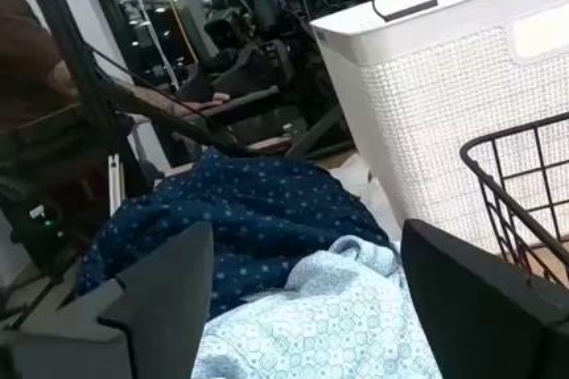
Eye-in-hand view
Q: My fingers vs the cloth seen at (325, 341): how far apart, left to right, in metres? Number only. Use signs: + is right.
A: +0.016
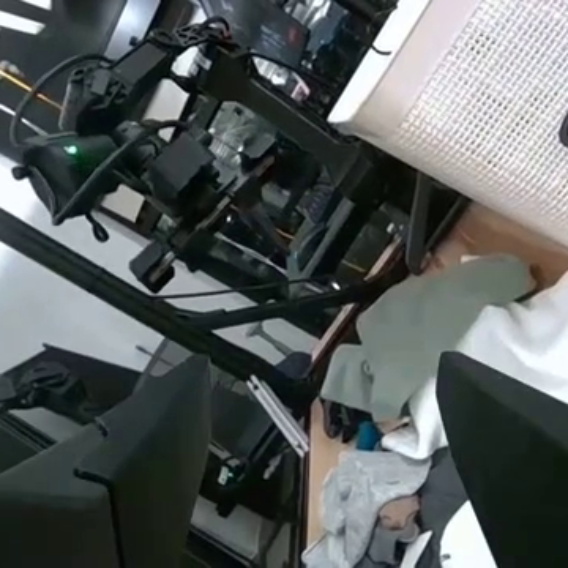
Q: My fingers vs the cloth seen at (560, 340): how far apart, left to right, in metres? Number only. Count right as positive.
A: +0.182
